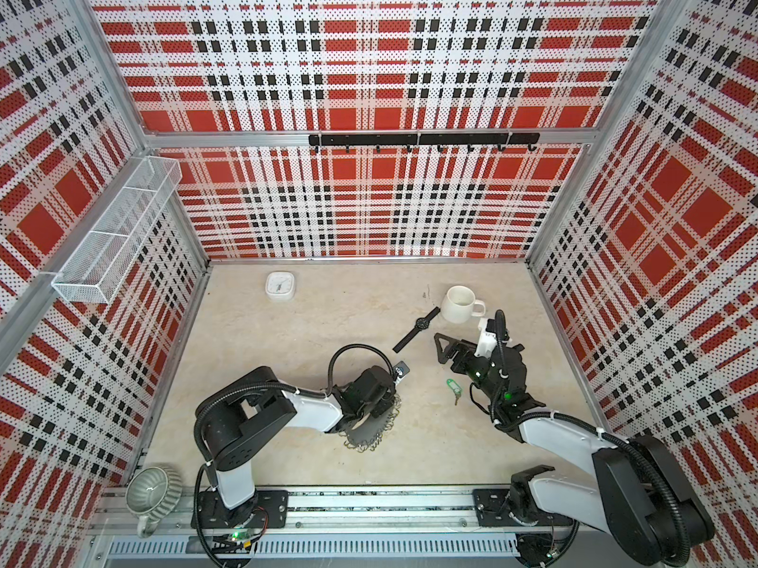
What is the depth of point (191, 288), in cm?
122.1
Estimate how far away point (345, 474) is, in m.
0.805
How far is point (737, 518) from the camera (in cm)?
60.8
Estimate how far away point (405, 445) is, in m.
0.846
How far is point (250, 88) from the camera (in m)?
0.845
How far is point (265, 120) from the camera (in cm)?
90.2
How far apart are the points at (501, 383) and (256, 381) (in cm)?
45.1
